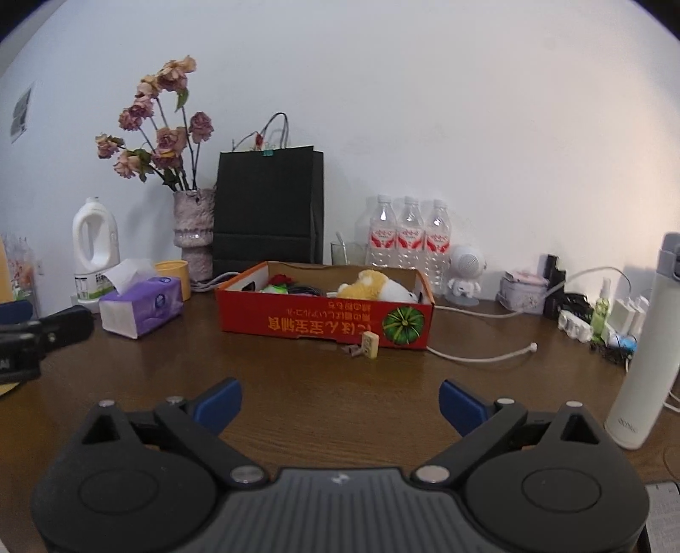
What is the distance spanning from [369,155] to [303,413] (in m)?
0.620

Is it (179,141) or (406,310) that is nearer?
(406,310)

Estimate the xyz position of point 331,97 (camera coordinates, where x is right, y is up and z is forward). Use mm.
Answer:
(-27, 523, 667)

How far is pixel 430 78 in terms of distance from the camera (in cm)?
60.3

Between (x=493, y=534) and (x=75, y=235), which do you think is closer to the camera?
(x=493, y=534)

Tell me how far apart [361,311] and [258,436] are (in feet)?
0.761

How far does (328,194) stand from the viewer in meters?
0.750

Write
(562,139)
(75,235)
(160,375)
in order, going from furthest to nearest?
(562,139), (75,235), (160,375)

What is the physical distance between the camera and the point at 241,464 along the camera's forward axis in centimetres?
5.9

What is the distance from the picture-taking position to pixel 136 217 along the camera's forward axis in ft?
2.929

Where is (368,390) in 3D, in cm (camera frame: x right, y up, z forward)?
(3.0, -9.8, 36.3)

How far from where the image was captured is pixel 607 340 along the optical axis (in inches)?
18.57

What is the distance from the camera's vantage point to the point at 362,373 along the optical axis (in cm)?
39.7

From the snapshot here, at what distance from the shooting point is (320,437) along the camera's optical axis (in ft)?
0.932

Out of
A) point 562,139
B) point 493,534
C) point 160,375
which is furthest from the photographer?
point 562,139

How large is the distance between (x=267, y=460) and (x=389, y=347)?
0.877ft

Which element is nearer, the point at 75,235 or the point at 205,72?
the point at 75,235

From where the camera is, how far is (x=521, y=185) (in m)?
0.643

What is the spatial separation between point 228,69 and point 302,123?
0.319 metres

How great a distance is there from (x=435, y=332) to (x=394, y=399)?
222 mm

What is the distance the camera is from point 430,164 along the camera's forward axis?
26.67 inches

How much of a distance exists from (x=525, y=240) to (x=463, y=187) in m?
0.205

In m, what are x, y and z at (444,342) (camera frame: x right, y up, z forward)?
(0.167, -0.057, 0.495)
